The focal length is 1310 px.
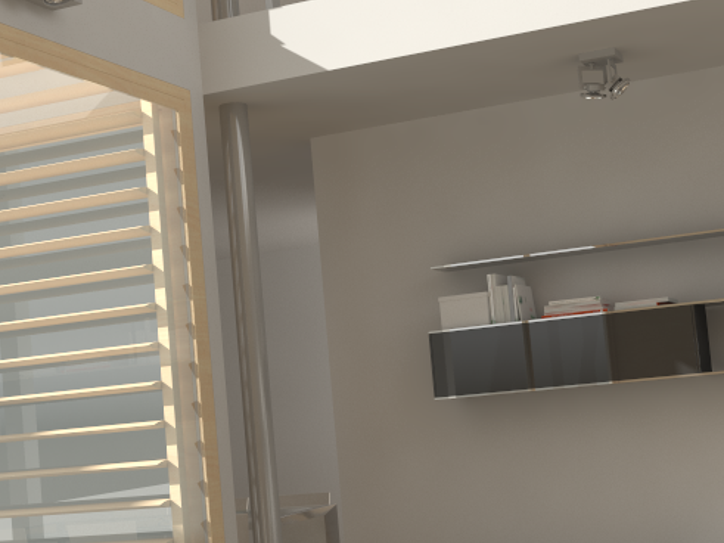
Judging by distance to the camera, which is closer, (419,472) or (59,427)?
(59,427)

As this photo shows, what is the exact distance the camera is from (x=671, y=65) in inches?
222

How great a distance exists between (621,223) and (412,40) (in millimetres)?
1395

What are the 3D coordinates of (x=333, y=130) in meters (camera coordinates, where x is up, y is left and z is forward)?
(0.69, 0.13, 6.41)

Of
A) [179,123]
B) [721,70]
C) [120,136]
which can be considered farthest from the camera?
[721,70]

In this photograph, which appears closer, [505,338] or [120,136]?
[120,136]

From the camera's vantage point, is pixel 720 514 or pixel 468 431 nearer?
pixel 720 514

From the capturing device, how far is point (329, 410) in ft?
34.8

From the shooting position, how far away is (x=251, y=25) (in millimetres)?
5444

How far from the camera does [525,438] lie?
19.6 ft

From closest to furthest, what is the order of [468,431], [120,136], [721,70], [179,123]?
[120,136], [179,123], [721,70], [468,431]

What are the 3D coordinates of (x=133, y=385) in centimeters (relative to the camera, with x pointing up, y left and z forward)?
(-42, 83, 480)

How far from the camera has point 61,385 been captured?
4419 mm

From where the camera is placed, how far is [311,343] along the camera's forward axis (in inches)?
421

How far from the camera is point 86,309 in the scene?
4599 millimetres

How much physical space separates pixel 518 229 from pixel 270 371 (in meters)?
5.11

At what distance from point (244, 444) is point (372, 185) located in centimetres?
499

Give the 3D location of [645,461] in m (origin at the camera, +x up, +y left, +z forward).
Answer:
(-0.84, -1.26, 5.75)

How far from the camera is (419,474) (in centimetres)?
619

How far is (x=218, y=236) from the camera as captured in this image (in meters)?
9.72

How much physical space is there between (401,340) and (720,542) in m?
1.75

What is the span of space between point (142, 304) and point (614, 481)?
2.29 meters

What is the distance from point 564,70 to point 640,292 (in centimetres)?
106
